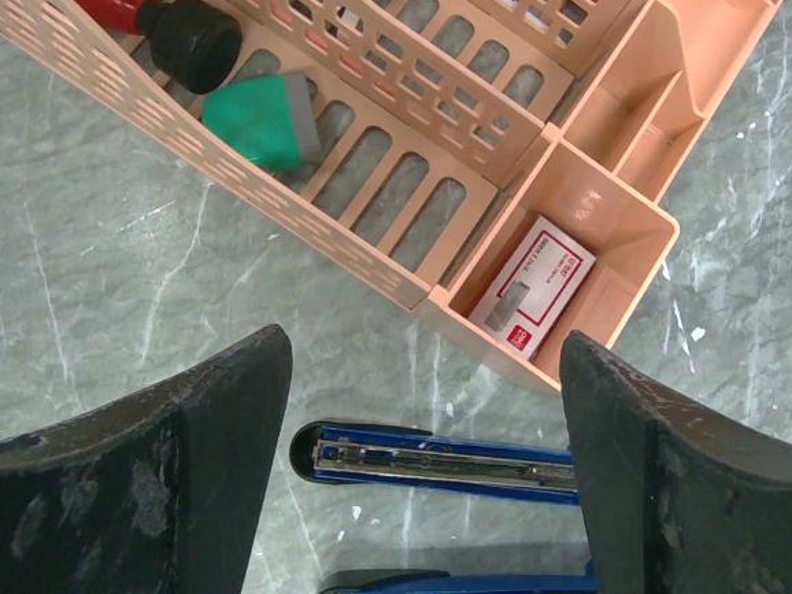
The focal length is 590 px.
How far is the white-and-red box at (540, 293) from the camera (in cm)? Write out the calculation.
Physical size ≈ 3.7 cm
Endpoints: (502, 267), (562, 308)
Size in pixels = √((562 - 502)² + (308 - 267)²) = 73 px
Depth = focal length × physical size / size in pixels = 590 × 3.7 / 73 = 29.9 cm
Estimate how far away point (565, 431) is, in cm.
31.0
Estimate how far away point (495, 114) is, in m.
0.248
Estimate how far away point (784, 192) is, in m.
0.348
